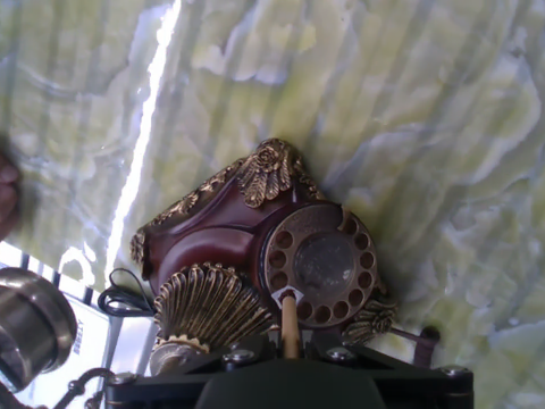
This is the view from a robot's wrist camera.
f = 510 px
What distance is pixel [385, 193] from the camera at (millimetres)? 405 mm
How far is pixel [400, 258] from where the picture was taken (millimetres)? 420 mm
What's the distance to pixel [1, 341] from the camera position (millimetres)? 235 mm
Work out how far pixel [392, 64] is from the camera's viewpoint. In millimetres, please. 368 mm
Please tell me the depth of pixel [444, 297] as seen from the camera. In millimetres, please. 420 mm
